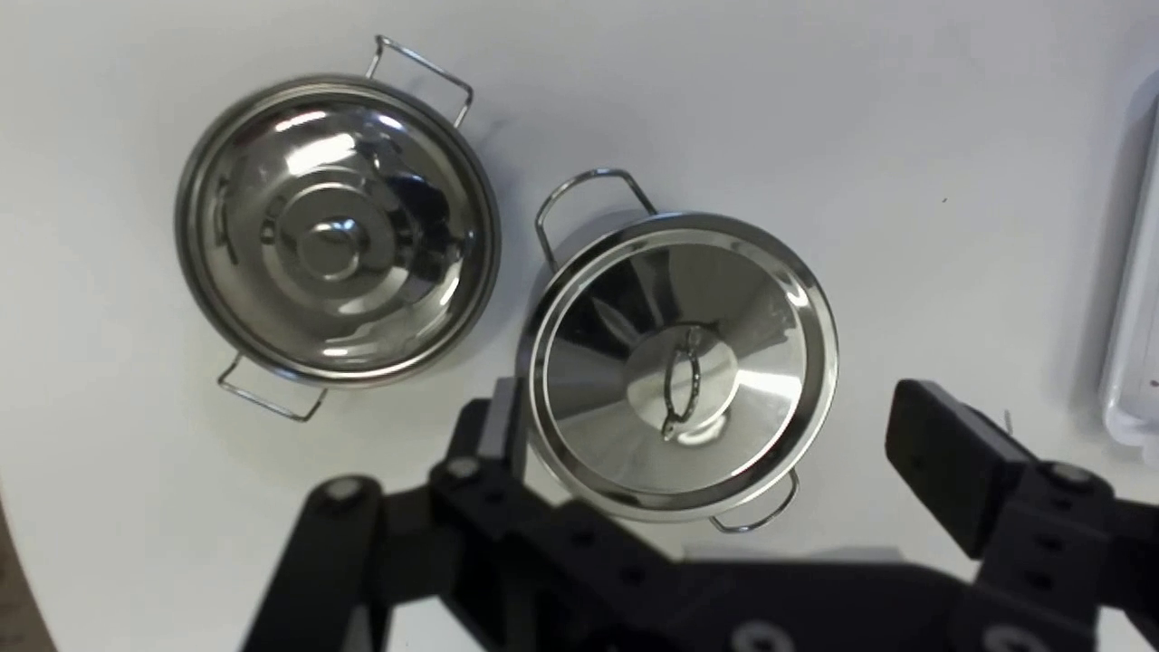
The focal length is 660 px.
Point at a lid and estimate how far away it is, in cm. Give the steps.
Position in the image: (340, 218)
Opposite edges: (267, 90), (408, 372)
Size in pixels = √((408 − 267)² + (372 − 90)²) = 315 px
Actual size ≈ 9.8 cm
Depth = focal length × actual size ÷ size in pixels = 660 × 9.8 ÷ 315 = 20.5 cm
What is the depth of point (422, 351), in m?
0.228
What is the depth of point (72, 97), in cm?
23.3
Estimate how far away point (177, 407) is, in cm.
26.3
